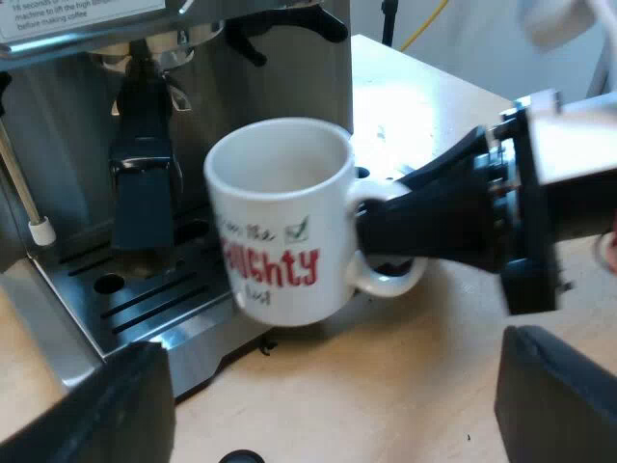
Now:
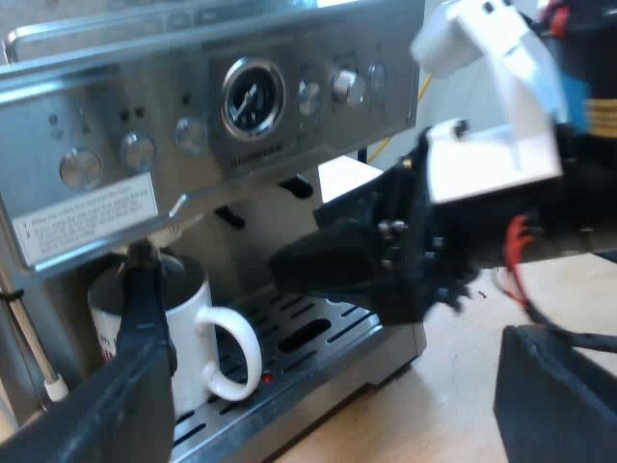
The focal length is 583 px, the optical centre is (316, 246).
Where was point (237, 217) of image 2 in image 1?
[257, 52]
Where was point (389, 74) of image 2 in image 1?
out of view
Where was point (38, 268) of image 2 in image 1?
[13, 50]
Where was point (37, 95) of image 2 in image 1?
out of view
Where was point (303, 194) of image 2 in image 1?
[333, 38]
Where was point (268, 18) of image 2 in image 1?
out of view
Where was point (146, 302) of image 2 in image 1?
[146, 117]
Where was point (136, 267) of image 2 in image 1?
[136, 82]
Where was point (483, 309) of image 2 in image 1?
hidden
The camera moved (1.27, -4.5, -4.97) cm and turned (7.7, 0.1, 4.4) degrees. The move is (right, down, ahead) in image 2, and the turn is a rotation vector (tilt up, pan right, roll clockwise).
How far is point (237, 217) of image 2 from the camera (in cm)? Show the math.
Same point in image 1: (257, 52)
Lens distortion: small
Without the rotation = (257, 52) rotated by (-7.7, -0.1, -4.4) degrees = (247, 141)
Parallax in y = 141 - 217 = -76 px
Pixels from centre = 141 - 246 = -105 px
Depth = (focal length · move down - pixels from centre · move ahead) / parallax = (583 · (-4.5) - (-105) · (-4.97)) / (-76) = (-2623.5 - 521.85) / (-76) = -3145.35 / (-76) = 41.4 cm
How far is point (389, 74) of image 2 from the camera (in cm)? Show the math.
Same point in image 1: out of view, so can't triangulate
Depth ≈ 39.9 cm
